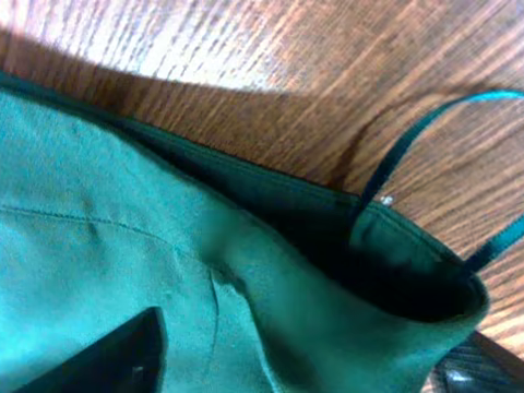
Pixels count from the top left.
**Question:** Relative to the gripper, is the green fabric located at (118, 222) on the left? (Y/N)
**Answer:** Y.

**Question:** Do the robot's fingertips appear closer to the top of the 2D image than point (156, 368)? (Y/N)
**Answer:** Y.

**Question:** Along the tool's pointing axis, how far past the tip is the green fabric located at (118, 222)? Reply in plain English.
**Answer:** Looking down the gripper's axis, the fingertips are behind the green fabric located at (118, 222) by 2.0 cm.

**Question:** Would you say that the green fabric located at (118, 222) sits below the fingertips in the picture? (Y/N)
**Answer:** N.

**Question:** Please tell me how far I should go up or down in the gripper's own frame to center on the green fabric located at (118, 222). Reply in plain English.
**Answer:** The gripper's vertical error to the green fabric located at (118, 222), expressed in its own frame, is 2.0 cm up.

